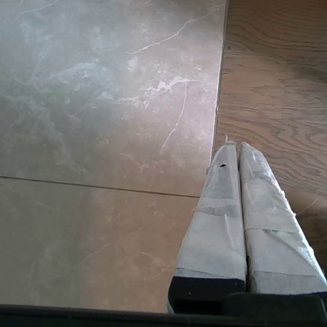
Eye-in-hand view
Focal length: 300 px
- Give the depth of the spot at pixel x=64, y=153 relative to the camera.
- 0.625 m
- How far from the camera would you say the spot at pixel x=158, y=180 is?
- 0.592 m
- How far does the spot at pixel x=191, y=79 lie from the point of view of this shot?
- 0.586 m
- Checking: how far is the spot at pixel x=208, y=52 from my camera right now?
- 0.580 m
- Where along the depth axis is the spot at pixel x=22, y=31, counting from the camera?
- 0.649 m
- Calculate the distance from the spot at pixel x=195, y=34 to the spot at pixel x=208, y=52.
- 0.043 m
